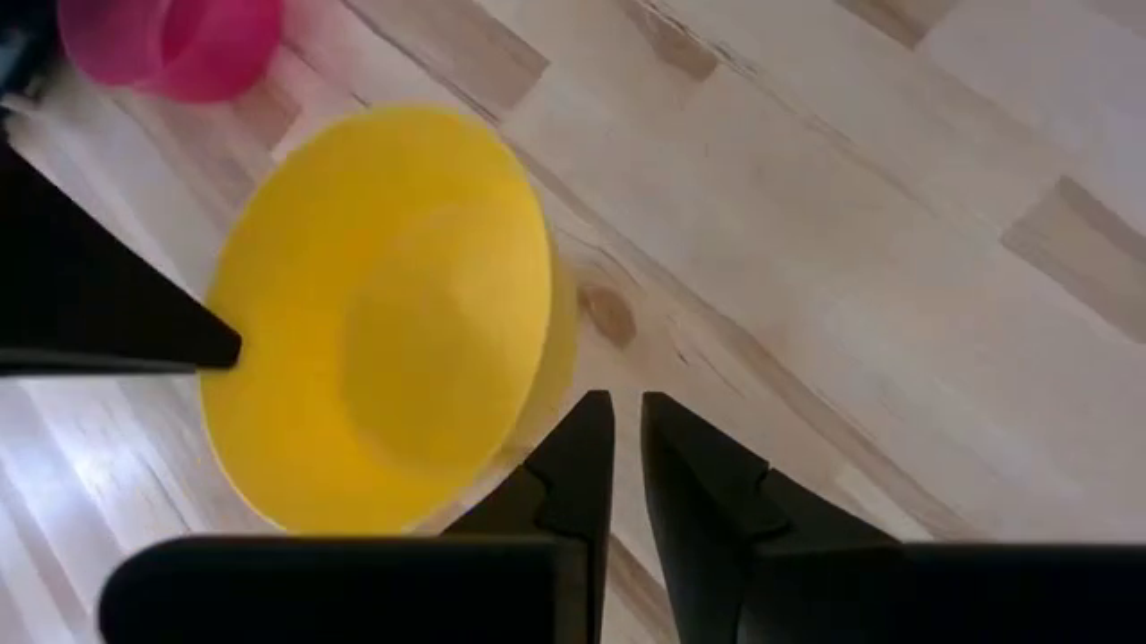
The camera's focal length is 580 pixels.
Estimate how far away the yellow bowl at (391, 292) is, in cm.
18.0
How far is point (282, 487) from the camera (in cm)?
16.3
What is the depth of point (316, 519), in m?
0.156
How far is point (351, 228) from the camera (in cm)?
19.3
